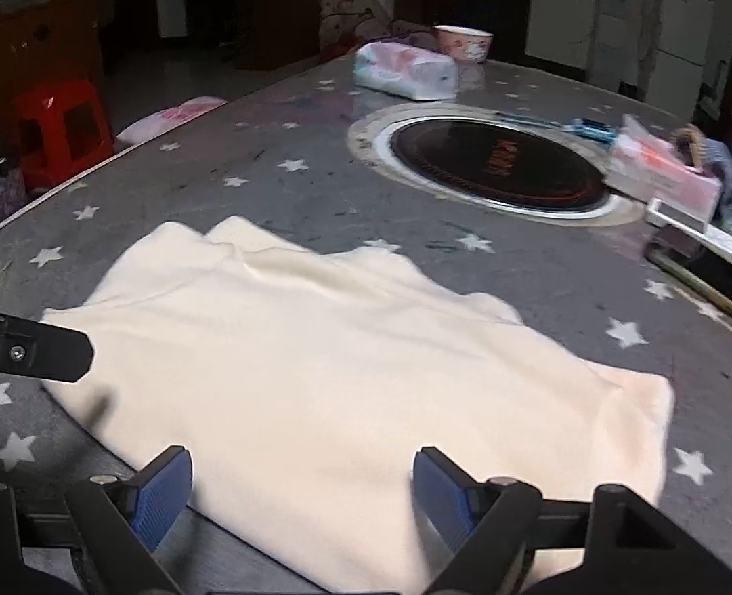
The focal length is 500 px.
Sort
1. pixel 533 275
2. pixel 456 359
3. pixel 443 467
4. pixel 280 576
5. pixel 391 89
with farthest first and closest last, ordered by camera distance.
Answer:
pixel 391 89, pixel 533 275, pixel 456 359, pixel 280 576, pixel 443 467

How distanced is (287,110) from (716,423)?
52.7cm

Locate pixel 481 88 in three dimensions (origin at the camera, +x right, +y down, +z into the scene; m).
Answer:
(0.187, -0.326, 0.728)

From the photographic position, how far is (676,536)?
65 mm

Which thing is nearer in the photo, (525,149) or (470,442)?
(470,442)

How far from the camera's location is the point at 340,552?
15.2 centimetres

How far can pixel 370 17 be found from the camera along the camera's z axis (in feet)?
12.050

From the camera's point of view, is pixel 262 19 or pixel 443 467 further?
pixel 262 19

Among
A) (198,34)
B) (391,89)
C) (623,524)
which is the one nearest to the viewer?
(623,524)

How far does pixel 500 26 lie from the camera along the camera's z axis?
405.4 centimetres

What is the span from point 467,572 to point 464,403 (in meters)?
0.137

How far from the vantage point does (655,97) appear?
140.46 inches

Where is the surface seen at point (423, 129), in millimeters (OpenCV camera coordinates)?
(67, -186, 536)

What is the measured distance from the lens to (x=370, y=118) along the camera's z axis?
549 mm

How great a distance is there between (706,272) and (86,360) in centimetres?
40.9

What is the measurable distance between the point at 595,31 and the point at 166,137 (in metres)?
4.598

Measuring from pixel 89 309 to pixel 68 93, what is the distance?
1.819m

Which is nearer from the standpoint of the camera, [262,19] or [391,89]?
[391,89]

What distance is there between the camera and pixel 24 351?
0.420 ft

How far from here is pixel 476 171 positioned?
456 millimetres

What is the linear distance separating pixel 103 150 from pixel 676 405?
2.045m

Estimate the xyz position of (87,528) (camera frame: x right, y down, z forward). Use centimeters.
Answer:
(-4.3, 3.6, 6.4)

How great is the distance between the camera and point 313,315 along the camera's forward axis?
0.239 metres
